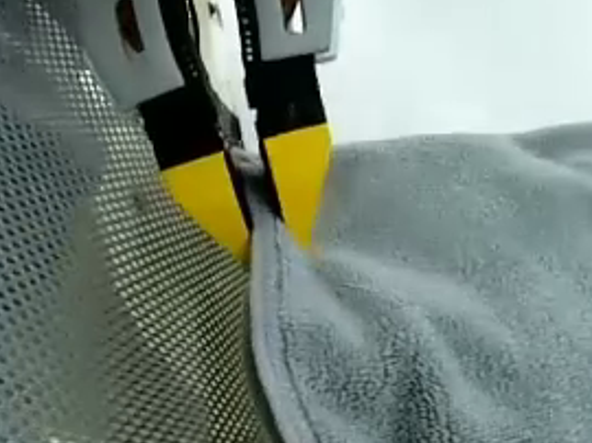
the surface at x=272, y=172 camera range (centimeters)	14.8
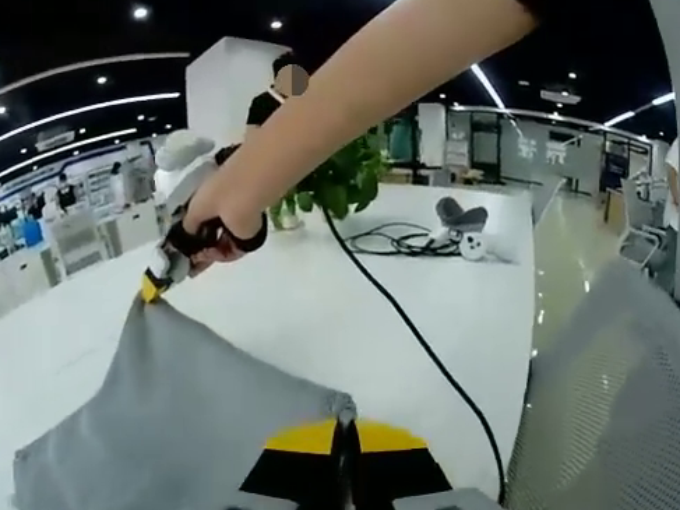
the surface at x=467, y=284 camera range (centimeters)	51.2
